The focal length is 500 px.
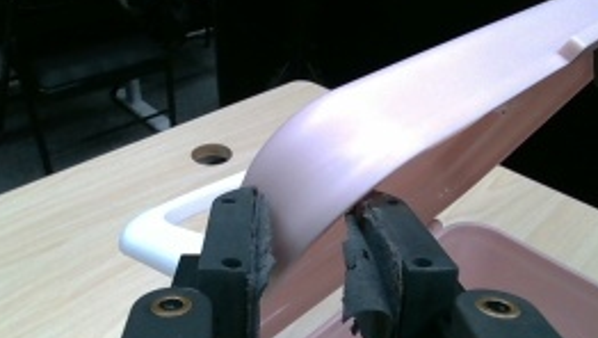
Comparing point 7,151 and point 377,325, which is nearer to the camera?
point 377,325

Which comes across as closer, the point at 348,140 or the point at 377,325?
the point at 377,325

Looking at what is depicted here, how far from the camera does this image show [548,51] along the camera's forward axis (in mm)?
163

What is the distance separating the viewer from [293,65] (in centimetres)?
154.7

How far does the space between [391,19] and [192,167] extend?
890mm

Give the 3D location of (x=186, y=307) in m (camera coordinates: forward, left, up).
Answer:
(0.067, 0.016, -0.019)

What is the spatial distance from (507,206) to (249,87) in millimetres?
1342

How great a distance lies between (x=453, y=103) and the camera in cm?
11.8

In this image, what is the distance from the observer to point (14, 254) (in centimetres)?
43.3

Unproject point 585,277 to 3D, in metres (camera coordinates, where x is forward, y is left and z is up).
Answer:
(0.287, -0.161, -0.062)

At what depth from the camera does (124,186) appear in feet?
1.747

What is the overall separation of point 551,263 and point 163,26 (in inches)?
54.62

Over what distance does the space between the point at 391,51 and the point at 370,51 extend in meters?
0.070

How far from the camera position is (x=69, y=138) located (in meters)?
1.747

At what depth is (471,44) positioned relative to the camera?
15.0 centimetres

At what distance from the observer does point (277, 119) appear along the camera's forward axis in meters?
0.681

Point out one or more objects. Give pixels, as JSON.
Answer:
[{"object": "white handle", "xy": [158, 231]}]

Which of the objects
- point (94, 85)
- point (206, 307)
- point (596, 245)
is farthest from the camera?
point (94, 85)
